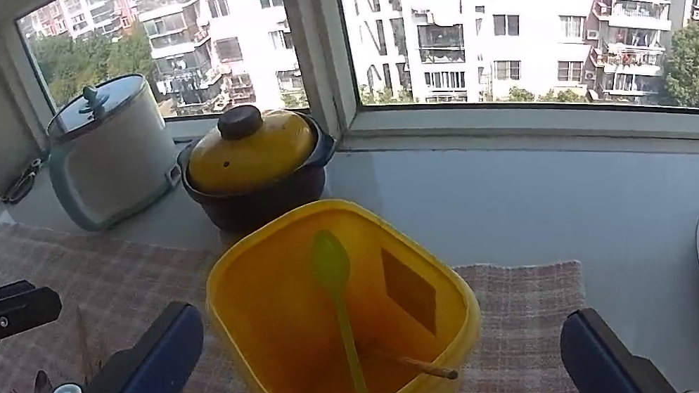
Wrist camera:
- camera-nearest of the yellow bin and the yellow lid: the yellow bin
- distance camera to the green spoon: 0.276 metres
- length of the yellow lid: 0.143 metres
